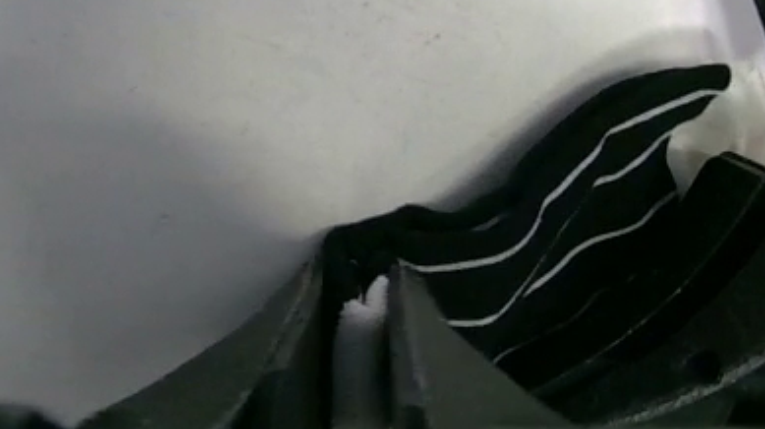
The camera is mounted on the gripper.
Is the small black-and-white striped fabric sock at pixel (518, 266) to your left, gripper-wise? Write 1 for yes and 0 for no.
Answer: 0
Tool tip moves 3 centimetres along its heading. Still short of the small black-and-white striped fabric sock at pixel (518, 266) afterwards? Write 1 for yes and 0 for no.
Answer: 0
